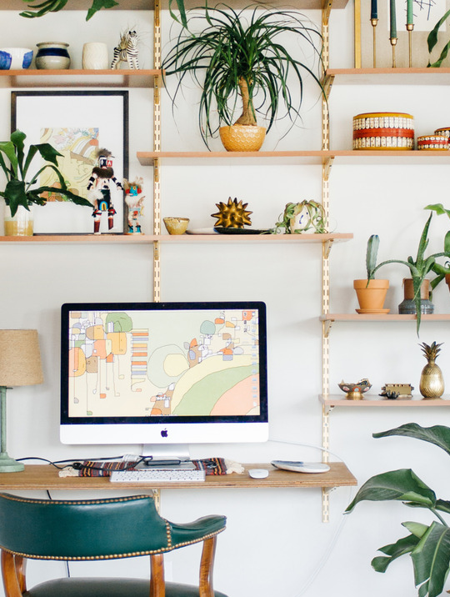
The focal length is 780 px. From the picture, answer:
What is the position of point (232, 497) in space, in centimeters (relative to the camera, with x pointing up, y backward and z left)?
(-71, -284, -3)

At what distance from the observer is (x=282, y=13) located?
279 centimetres

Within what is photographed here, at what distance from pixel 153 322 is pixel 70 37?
109 centimetres

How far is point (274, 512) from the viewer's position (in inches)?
112

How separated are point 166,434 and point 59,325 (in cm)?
57

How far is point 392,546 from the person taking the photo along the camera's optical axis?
2.48 m

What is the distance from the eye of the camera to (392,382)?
2.83 m

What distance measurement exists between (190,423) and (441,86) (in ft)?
4.93

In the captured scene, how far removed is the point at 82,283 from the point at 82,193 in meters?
0.32

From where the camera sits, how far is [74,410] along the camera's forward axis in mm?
2663

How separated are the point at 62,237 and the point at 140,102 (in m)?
0.59

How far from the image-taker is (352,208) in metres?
2.82

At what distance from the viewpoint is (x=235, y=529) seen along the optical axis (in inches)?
112

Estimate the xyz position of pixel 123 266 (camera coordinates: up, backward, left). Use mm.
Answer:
(117, -2827, 367)

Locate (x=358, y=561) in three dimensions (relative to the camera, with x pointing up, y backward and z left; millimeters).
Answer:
(-938, -2848, -479)

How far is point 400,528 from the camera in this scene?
285 centimetres

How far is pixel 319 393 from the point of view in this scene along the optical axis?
9.30 ft

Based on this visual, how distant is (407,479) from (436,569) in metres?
0.30
